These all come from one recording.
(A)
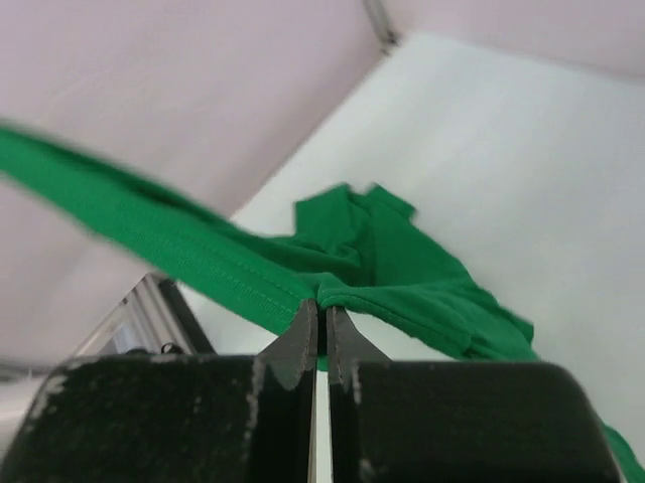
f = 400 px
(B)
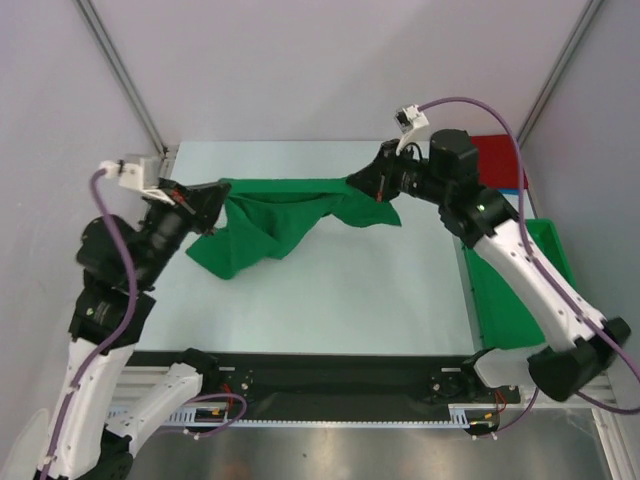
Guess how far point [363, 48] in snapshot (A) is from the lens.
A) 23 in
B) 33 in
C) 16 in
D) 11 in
B

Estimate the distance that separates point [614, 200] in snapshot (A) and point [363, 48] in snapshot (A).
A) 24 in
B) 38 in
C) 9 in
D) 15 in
A

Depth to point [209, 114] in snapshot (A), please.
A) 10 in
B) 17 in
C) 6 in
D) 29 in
D

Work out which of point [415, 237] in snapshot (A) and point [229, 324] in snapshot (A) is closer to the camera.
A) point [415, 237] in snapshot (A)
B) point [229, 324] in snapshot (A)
A

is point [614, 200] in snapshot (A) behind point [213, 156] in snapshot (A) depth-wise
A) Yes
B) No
B

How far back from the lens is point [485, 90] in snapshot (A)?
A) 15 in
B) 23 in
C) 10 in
B

